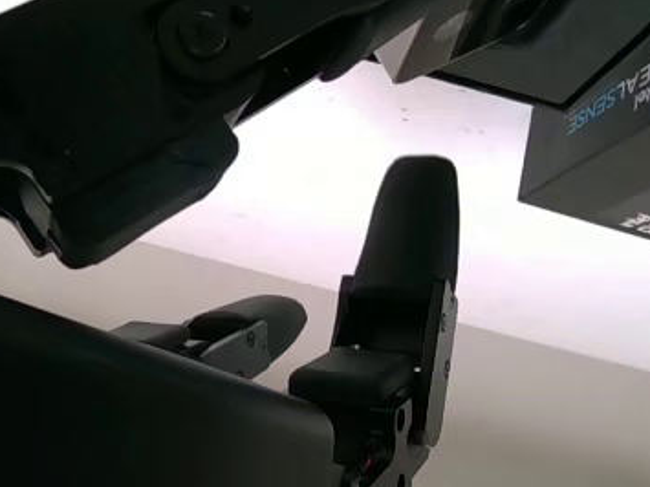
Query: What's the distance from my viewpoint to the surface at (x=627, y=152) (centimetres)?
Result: 22 centimetres
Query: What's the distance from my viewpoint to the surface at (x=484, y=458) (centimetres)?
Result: 72 centimetres
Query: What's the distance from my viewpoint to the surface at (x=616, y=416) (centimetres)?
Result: 73 centimetres
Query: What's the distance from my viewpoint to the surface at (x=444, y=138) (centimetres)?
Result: 32 centimetres
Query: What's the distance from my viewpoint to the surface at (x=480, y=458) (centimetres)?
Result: 72 centimetres
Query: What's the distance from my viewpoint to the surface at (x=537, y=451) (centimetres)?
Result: 73 centimetres
